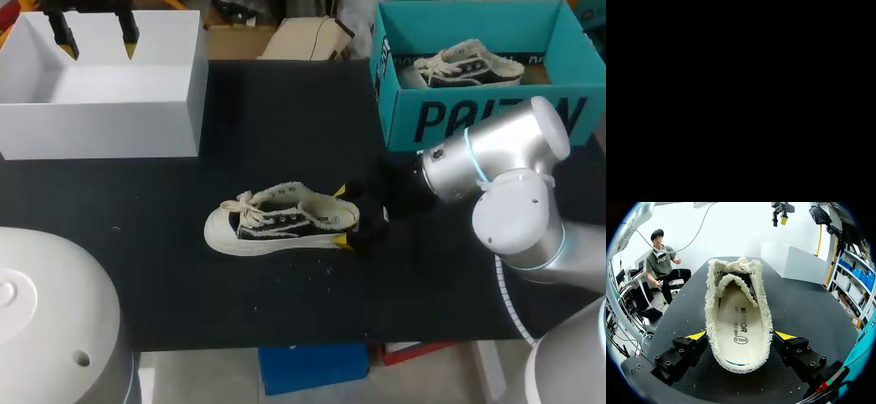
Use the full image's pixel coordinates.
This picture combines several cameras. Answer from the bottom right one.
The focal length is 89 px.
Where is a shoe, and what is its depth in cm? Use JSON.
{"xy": [739, 324], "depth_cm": 12.2}
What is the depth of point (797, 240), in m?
1.076
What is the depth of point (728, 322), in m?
0.121
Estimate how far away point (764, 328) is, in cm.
9.7
